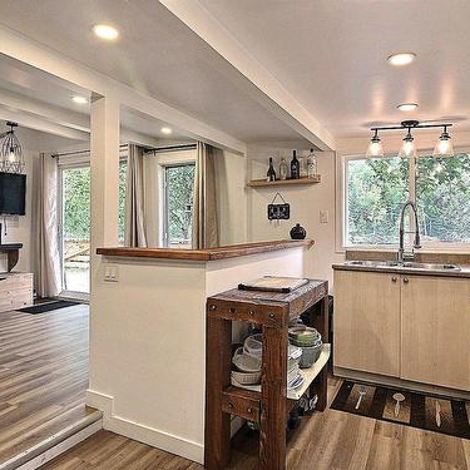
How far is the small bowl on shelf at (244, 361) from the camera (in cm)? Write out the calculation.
Endpoints: (231, 360), (261, 360)
Physical size: about 16.2 cm
Size in the image = 261 - 231 = 30 px
Focal length: about 400 px
Depth = focal length * physical size / size in the image = 400 * 16.2 / 30 = 216.0 cm
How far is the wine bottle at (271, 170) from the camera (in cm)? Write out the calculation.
Endpoints: (269, 157), (272, 181)
Physical size: about 27.1 cm
Size in the image = sqrt((272 - 269)^2 + (181 - 157)^2) = 24 px
Depth = focal length * physical size / size in the image = 400 * 27.1 / 24 = 451.7 cm
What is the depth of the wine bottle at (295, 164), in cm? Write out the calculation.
Endpoints: (295, 149), (294, 179)
Physical size: about 31.6 cm
Size in the image = sqrt((295 - 294)^2 + (179 - 149)^2) = 30 px
Depth = focal length * physical size / size in the image = 400 * 31.6 / 30 = 421.3 cm
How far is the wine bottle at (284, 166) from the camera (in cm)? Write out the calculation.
Endpoints: (283, 156), (283, 179)
Physical size: about 25.3 cm
Size in the image = 179 - 156 = 23 px
Depth = focal length * physical size / size in the image = 400 * 25.3 / 23 = 440.0 cm
